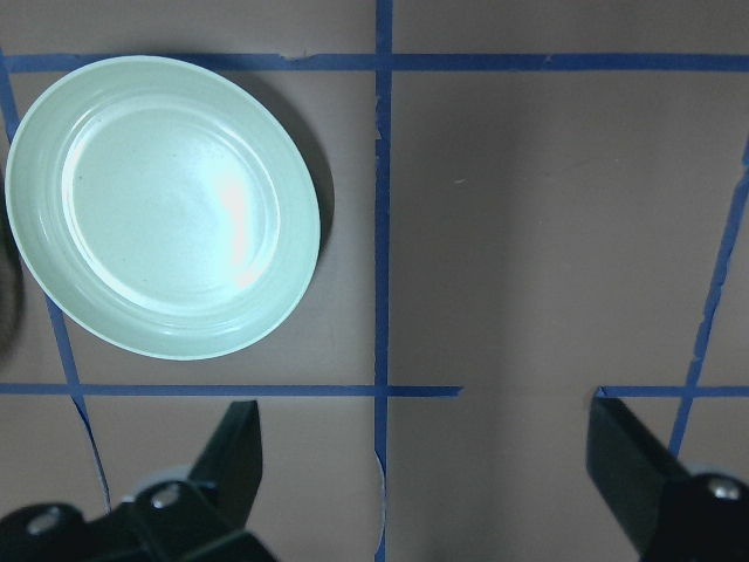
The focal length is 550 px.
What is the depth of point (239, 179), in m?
0.35
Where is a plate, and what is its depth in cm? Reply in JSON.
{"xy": [165, 216], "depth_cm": 36.3}
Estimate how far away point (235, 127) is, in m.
0.34
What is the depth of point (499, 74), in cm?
33.4
